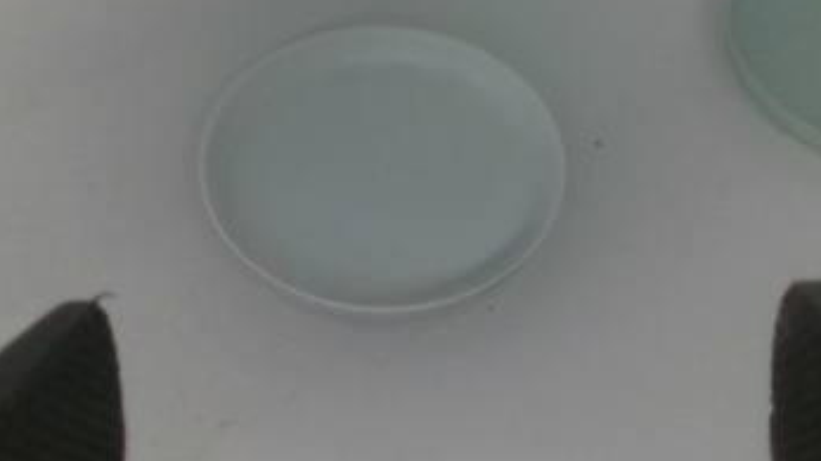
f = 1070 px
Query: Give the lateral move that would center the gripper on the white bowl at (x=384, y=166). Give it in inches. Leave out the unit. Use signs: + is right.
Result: -0.7
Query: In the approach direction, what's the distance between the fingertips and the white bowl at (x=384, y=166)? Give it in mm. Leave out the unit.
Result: 414
